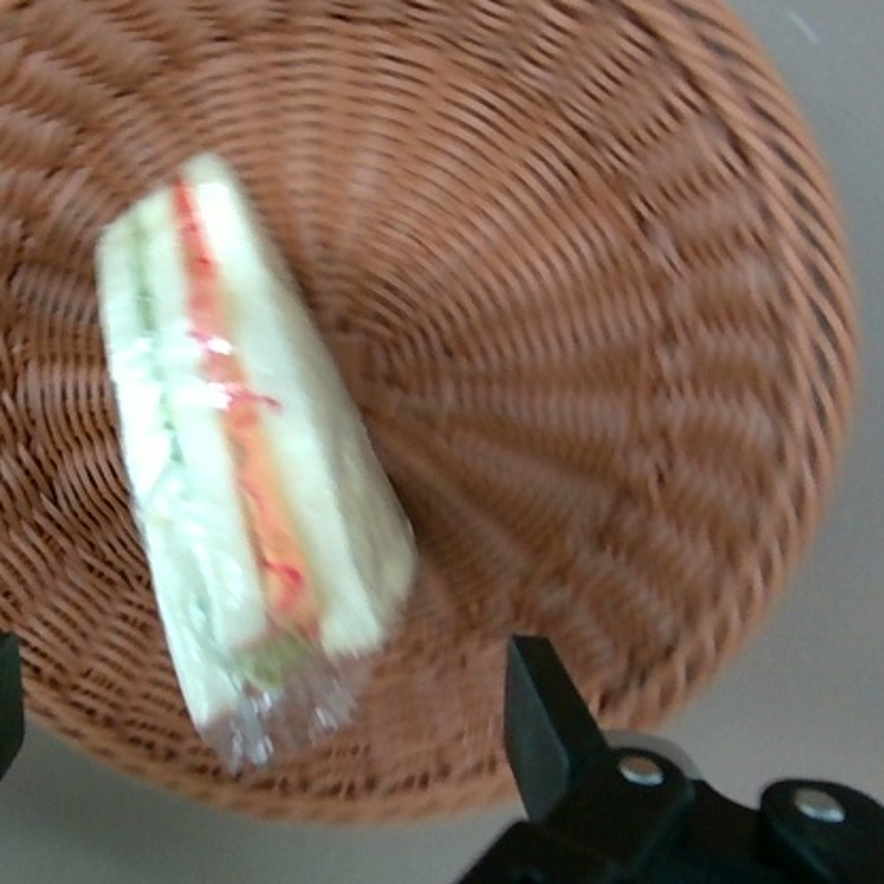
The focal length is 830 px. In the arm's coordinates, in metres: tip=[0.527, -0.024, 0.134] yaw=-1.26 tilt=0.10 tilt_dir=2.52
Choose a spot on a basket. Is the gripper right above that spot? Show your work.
Basket: at (534, 177)
Where the gripper would land: (278, 616)
Offset right in the image ≈ 0.068 m
Offset up in the image ≈ 0.093 m
Image right, in the arm's axes = (cos(yaw), sin(yaw)) = (cos(-1.26), sin(-1.26)) = (0.306, -0.952)
Image up, in the arm's axes = (-sin(yaw), cos(yaw)) = (0.952, 0.306)
Move = offset right × image right + offset up × image up = 0.068 × (0.306, -0.952) + 0.093 × (0.952, 0.306) = (0.109, -0.036) m
New position = tip + move = (0.527, -0.024) + (0.109, -0.036) = (0.636, -0.060) m
Length of the move = √(0.109² + (-0.036)²) = 0.115 m
Lined up (within 0.02 m)? 0.115 ≥ 0.02, so no
